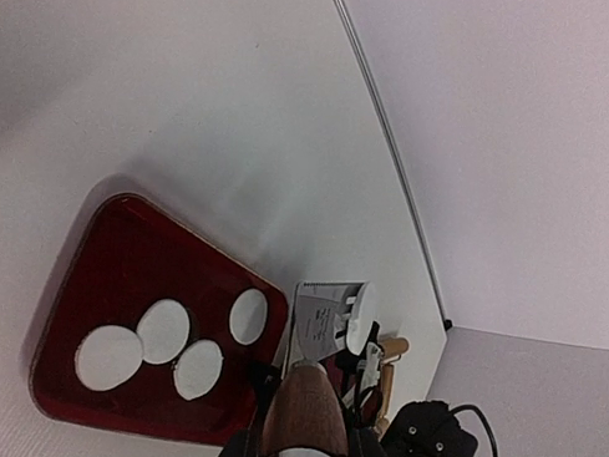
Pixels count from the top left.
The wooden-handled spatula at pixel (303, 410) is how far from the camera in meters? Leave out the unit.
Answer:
0.104
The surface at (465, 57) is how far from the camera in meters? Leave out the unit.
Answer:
0.522
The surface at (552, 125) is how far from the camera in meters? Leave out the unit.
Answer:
0.527
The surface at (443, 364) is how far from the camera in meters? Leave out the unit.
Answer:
1.004
